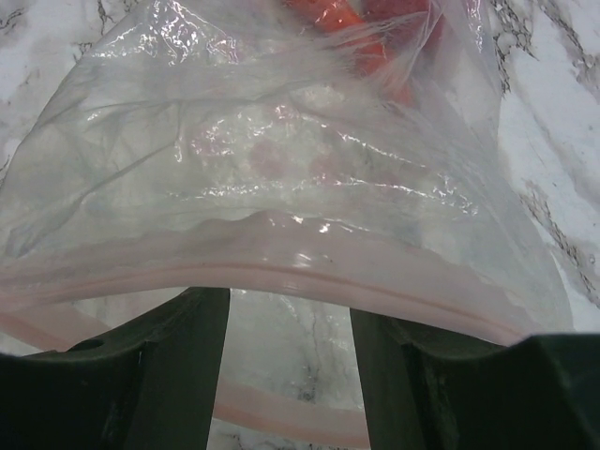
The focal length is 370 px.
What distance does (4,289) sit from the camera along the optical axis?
179 mm

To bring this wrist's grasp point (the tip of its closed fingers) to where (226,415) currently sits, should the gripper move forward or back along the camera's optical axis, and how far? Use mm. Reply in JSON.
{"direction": "forward", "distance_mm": 42}

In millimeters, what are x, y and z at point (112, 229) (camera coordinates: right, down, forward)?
(-106, 1, 205)

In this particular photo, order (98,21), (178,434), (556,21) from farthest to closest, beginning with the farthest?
(556,21) > (98,21) > (178,434)

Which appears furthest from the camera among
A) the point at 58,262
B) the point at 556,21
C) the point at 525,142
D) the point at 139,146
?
the point at 556,21

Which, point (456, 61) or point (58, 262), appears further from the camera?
point (456, 61)

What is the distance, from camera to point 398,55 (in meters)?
0.277

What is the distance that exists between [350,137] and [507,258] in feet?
0.460

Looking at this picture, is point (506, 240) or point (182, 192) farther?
point (506, 240)

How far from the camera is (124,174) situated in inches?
8.46

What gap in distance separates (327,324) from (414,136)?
0.149 m

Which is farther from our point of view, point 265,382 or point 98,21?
point 98,21

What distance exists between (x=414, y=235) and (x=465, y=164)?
72mm

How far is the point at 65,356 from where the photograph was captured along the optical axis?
0.060m

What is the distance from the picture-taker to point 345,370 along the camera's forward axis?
0.215 m

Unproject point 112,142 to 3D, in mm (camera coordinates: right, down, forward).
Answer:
(-114, -51, 218)

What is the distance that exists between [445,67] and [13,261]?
0.320 m

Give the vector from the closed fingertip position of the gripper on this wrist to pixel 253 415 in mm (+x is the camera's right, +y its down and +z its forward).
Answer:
(-20, 81, 45)

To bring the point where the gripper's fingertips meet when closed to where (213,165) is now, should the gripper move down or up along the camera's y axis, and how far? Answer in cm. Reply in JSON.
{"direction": "up", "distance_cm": 5.8}

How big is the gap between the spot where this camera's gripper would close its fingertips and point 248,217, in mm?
81

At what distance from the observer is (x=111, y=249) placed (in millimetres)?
197

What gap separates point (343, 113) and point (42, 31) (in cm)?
20.4

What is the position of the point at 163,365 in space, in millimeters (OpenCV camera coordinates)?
(-29, 29, 77)

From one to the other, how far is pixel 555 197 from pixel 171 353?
300mm

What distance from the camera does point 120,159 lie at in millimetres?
217

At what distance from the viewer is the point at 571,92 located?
1.014ft

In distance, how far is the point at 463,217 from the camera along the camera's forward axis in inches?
10.15
